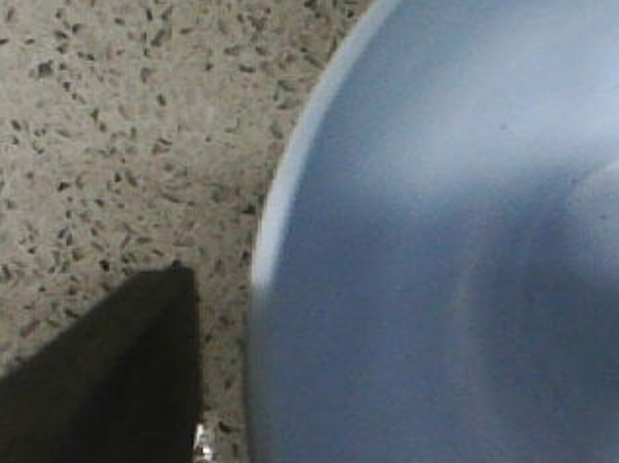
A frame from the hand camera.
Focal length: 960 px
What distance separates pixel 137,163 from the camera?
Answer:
175 mm.
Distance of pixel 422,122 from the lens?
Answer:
139 mm.
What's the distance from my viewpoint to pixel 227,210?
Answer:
174 mm.
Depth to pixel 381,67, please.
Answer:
121 mm.
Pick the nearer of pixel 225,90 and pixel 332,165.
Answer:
Pixel 332,165.
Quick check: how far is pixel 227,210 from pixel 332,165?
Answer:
53 mm.
